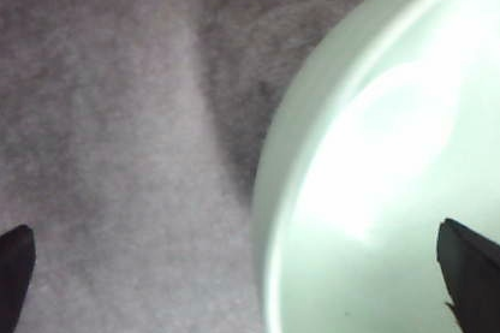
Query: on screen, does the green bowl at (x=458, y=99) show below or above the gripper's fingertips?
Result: above
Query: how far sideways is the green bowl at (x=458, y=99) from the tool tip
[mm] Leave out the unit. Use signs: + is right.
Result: 65
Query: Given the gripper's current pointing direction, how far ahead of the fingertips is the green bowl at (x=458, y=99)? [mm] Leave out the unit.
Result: 51
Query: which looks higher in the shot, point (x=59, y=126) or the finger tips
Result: point (x=59, y=126)
